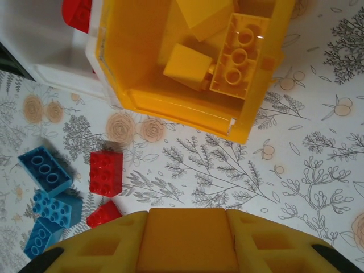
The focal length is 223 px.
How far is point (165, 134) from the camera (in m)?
0.24
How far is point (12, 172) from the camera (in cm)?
33.5
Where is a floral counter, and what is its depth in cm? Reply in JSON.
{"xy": [296, 170], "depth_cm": 19.6}
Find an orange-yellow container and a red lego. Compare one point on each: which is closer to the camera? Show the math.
Orange-yellow container: pixel (171, 105), depth: about 18.4 cm
Red lego: pixel (106, 173), depth: about 24.4 cm
Comparison: 18.4 < 24.4
Closer to the camera: orange-yellow container
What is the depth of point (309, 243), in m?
0.06
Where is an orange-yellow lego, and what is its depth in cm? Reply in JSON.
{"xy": [185, 244], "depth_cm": 7.3}
